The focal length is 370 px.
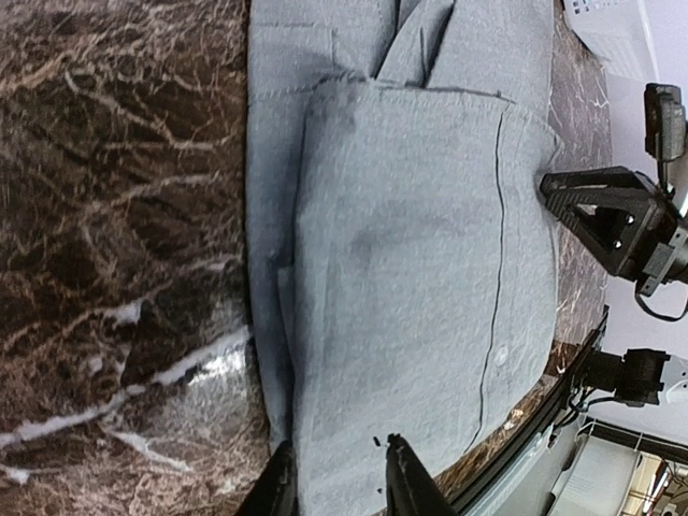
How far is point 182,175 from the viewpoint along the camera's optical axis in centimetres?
10.4

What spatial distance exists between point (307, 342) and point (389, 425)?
0.066 m

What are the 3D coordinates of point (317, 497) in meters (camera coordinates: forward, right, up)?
(0.135, -0.007, -0.102)

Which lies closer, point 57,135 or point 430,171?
point 57,135

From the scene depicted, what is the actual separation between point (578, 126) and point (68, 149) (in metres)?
0.475

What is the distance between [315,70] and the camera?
0.386ft

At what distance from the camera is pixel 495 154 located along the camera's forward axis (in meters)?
0.173

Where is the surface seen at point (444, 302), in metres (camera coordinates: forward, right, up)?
(0.156, 0.048, -0.019)

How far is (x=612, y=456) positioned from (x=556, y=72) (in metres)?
0.802

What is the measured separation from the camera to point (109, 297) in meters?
0.093

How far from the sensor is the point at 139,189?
96 mm

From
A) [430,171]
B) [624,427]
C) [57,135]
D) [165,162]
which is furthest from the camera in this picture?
[624,427]

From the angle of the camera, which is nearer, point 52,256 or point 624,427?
point 52,256

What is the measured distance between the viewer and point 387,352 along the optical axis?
5.49 inches

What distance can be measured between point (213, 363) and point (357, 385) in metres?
0.054

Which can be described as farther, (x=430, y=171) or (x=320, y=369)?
(x=430, y=171)

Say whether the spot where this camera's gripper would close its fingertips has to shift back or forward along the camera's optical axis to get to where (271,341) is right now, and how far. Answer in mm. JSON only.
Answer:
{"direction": "forward", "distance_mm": 32}

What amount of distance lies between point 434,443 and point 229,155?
0.168 meters

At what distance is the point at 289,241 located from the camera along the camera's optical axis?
120mm

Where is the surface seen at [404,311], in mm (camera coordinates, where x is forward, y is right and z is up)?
(142, 27, -20)

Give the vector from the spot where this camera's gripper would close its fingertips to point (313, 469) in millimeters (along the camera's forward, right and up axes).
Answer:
(38, -11, -30)

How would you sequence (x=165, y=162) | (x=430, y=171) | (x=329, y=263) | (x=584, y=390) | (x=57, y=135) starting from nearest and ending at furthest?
(x=57, y=135) → (x=165, y=162) → (x=329, y=263) → (x=430, y=171) → (x=584, y=390)

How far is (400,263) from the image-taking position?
139 mm

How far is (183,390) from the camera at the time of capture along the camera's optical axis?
11.1cm

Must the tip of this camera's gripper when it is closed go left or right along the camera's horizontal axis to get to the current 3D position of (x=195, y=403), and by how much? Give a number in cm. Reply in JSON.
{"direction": "left", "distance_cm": 5.0}

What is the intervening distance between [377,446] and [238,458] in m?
0.063

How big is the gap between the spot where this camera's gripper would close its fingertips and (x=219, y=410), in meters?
0.052
